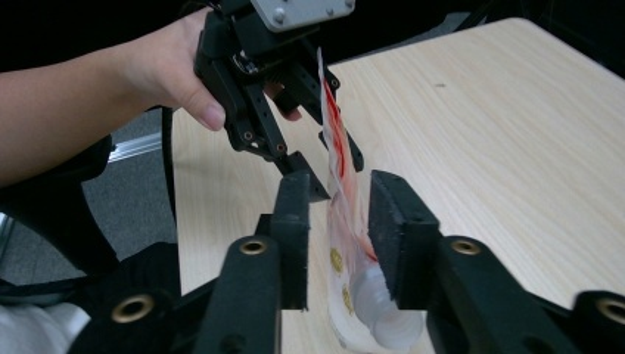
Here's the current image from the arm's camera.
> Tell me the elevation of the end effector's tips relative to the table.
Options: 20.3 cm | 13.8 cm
20.3 cm
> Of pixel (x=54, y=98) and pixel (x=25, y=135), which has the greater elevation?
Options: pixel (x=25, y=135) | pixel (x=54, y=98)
pixel (x=54, y=98)
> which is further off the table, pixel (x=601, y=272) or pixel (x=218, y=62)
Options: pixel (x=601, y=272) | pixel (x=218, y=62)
pixel (x=218, y=62)
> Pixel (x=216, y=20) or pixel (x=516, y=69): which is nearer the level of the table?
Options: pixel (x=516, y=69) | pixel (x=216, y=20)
pixel (x=516, y=69)
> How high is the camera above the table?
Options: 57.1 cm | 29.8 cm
29.8 cm
